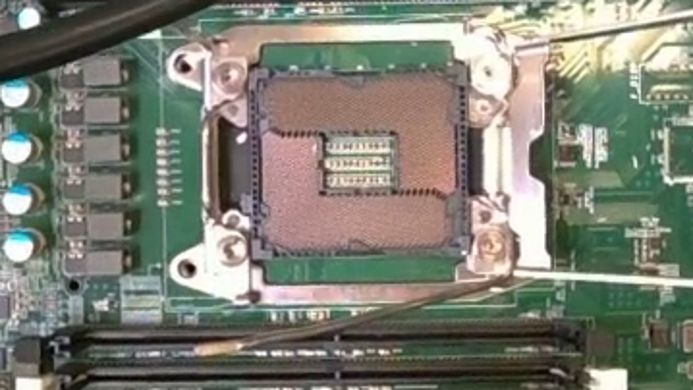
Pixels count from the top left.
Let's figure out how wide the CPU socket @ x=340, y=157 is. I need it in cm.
About 5.8 centimeters across.
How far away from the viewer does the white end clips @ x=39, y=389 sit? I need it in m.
Estimated at 0.194 meters.
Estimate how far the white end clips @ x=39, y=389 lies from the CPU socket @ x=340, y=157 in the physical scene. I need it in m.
Somewhere around 0.100 meters.
